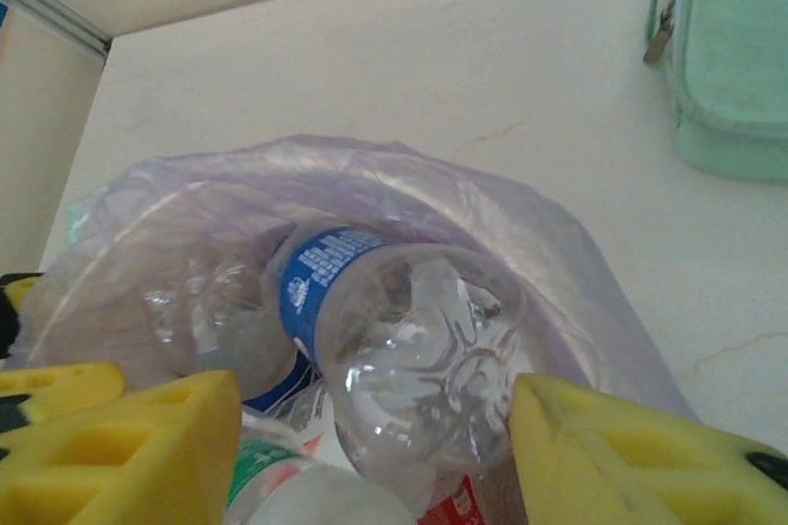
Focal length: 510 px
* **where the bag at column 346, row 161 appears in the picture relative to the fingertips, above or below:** above
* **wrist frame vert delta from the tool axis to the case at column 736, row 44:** up: 2.2 cm
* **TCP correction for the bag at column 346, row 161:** left: 1.0 cm, then up: 0.8 cm
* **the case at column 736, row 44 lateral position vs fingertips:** right: 23.7 cm
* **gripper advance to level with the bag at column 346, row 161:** 9.9 cm
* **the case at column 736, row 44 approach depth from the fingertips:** 27.9 cm
